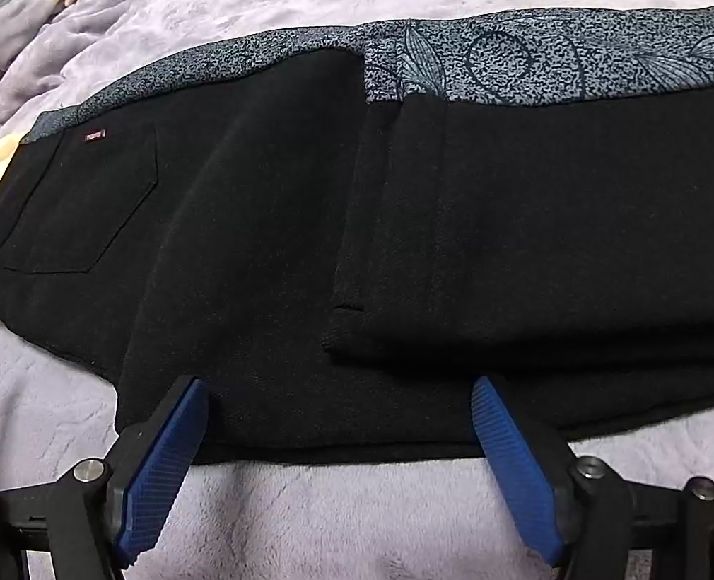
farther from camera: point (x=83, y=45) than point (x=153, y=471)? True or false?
True
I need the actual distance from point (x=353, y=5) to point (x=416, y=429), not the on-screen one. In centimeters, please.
28.0 centimetres
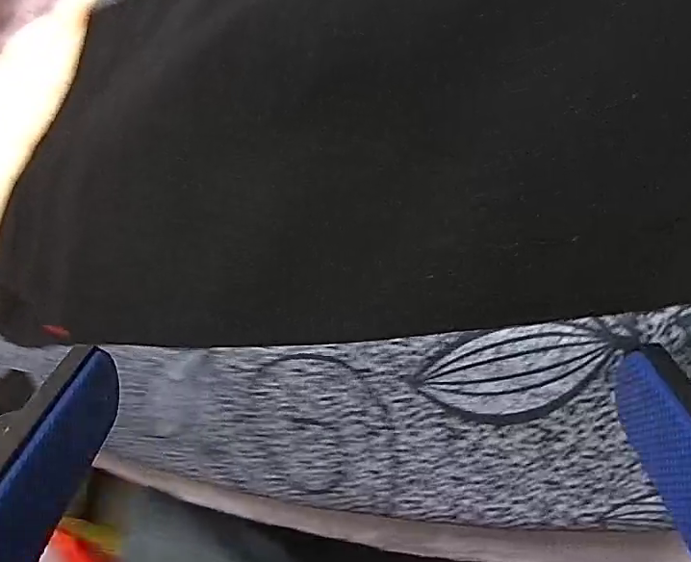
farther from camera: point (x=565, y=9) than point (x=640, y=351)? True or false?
True
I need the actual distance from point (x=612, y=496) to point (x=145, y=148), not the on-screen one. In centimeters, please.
22.8 centimetres
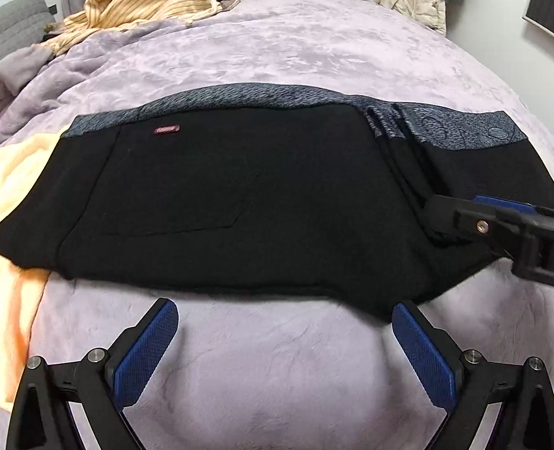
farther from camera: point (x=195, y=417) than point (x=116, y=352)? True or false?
True
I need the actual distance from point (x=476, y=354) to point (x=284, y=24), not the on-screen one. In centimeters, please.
61.2 centimetres
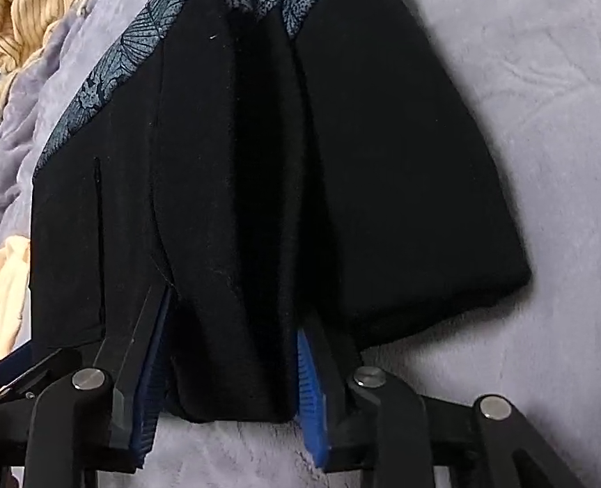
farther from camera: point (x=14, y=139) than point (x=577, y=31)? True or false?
True
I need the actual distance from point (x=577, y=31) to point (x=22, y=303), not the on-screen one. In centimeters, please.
57.7 centimetres
